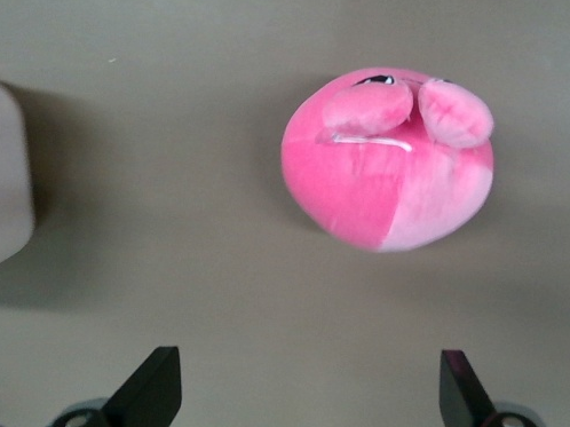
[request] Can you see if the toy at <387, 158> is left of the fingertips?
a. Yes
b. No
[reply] b
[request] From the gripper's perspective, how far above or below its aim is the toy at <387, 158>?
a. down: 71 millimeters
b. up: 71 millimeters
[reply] b
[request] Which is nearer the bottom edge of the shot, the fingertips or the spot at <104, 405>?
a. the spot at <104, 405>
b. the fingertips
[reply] a
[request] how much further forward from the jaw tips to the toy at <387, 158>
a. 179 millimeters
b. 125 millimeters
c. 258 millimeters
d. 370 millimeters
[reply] a
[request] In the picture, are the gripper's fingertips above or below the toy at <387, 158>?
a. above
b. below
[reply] b
